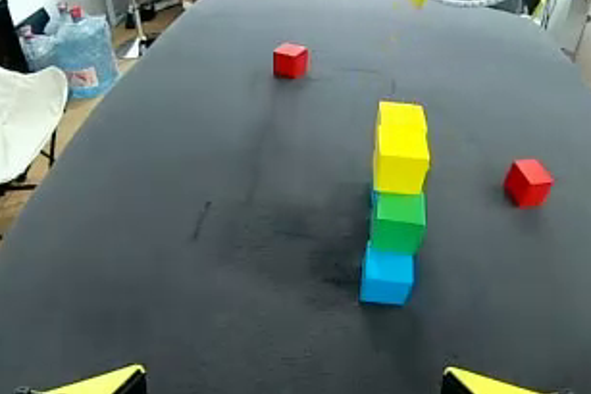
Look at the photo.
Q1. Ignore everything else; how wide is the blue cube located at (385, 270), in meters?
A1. 0.032 m

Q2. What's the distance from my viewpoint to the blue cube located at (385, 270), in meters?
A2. 0.248 m

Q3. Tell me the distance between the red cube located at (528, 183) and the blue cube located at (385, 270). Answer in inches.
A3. 6.4 in

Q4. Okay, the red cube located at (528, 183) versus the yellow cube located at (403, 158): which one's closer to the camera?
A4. the yellow cube

